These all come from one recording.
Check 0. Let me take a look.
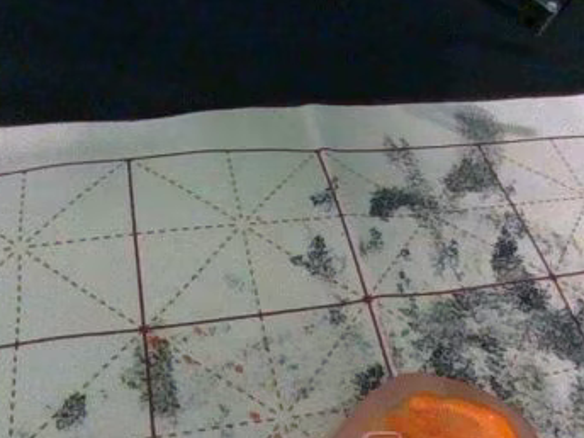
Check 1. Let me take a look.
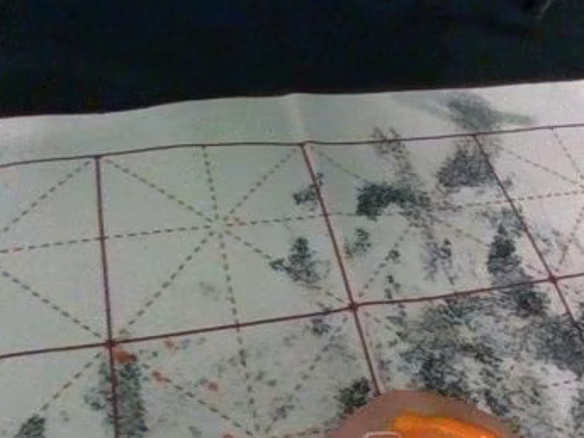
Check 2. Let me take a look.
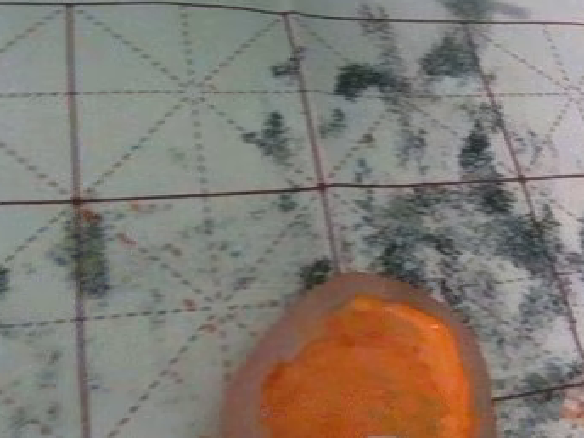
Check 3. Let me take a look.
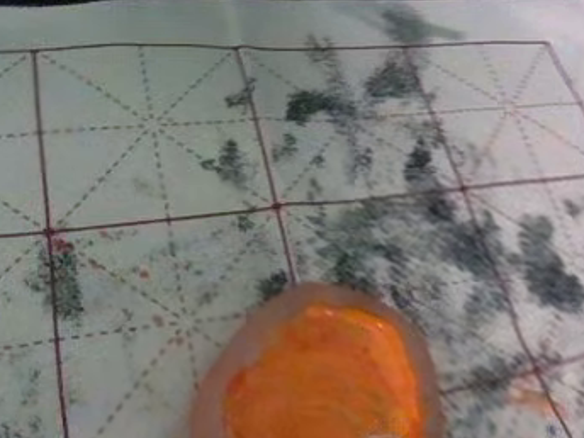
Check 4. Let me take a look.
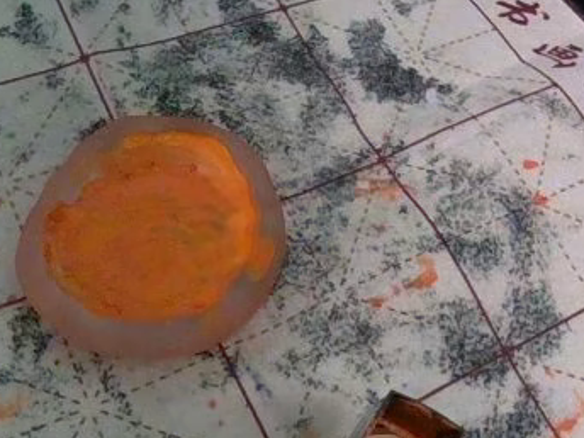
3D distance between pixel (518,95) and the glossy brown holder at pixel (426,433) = 184 millimetres
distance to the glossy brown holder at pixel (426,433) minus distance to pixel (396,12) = -148 millimetres
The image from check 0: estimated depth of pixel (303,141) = 371 millimetres
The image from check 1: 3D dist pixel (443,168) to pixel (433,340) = 106 millimetres
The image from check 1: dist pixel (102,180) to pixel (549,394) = 218 millimetres
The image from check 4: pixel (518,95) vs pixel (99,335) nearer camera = Pixel (99,335)
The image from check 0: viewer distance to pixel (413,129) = 390 millimetres
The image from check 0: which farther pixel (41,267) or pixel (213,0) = Pixel (213,0)
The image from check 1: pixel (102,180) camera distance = 315 millimetres
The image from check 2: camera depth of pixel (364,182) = 293 millimetres
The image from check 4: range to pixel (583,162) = 298 millimetres
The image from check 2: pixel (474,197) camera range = 300 millimetres
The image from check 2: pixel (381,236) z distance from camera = 281 millimetres
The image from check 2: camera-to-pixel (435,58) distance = 339 millimetres
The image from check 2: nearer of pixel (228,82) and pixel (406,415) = Pixel (406,415)
